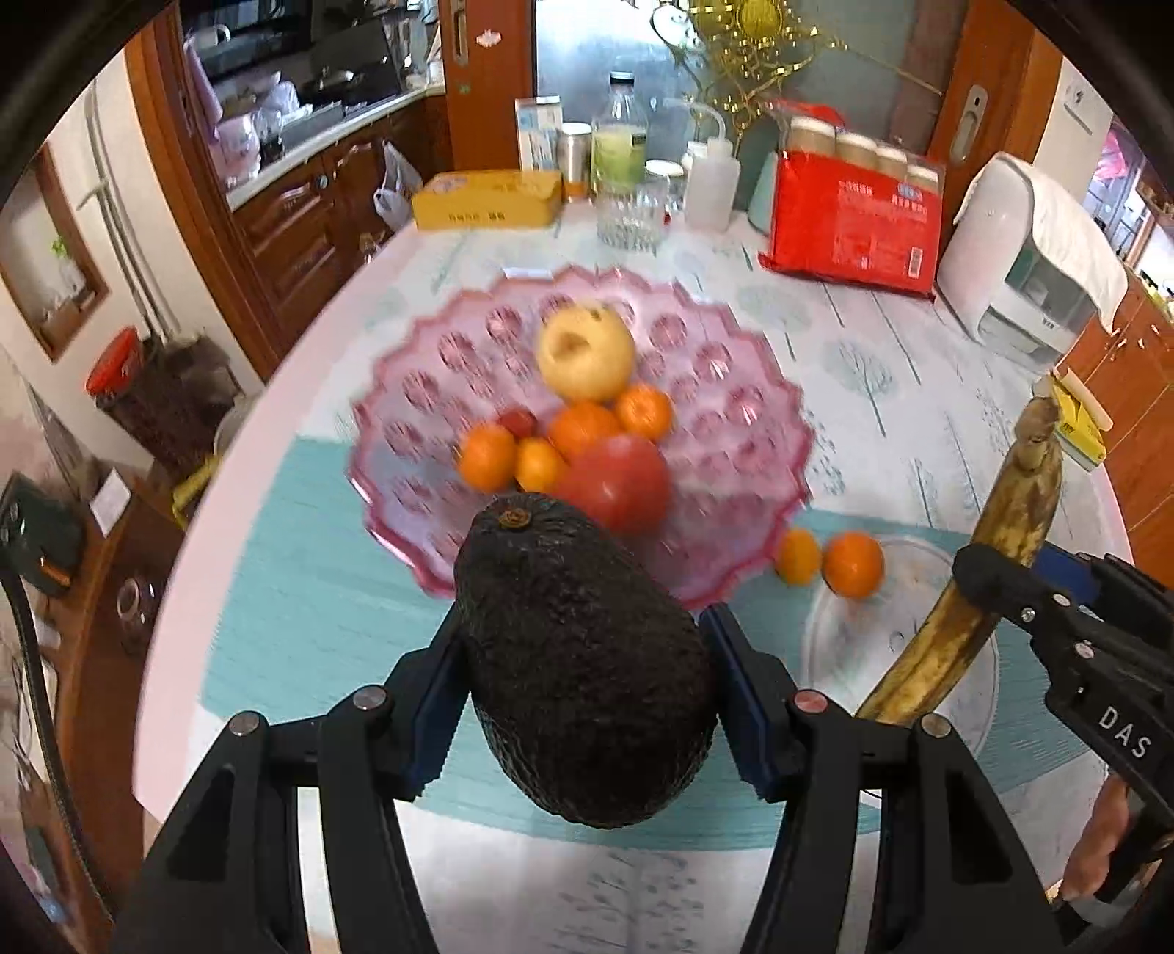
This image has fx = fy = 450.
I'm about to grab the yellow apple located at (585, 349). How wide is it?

6.7 cm

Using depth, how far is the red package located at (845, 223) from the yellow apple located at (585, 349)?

39.3 cm

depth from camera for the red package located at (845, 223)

39.0 cm

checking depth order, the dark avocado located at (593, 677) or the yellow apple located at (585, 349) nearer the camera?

the dark avocado

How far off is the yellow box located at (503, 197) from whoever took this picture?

45.5 cm

